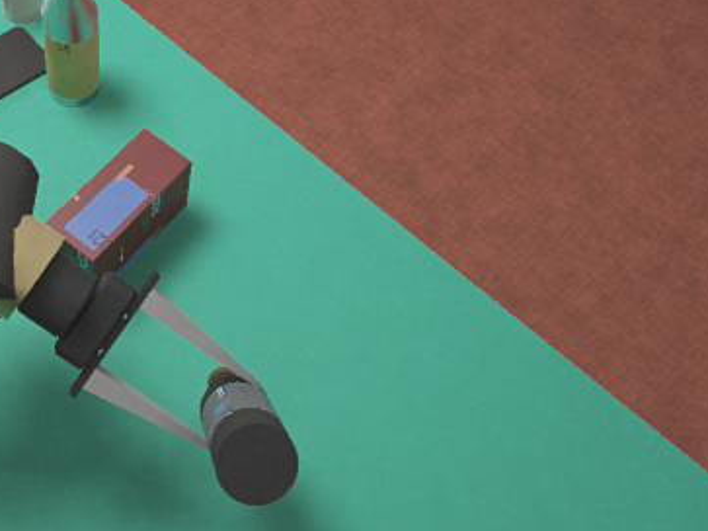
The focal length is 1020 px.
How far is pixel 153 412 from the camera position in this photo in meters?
0.815

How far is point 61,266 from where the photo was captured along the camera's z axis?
773 millimetres

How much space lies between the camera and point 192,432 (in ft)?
2.716

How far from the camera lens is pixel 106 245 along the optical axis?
36.90 inches

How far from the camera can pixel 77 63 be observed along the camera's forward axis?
3.392 ft

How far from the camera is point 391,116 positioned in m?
2.031

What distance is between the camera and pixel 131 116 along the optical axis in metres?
1.112

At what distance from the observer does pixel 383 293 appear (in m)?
1.075

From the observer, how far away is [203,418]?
32.13 inches
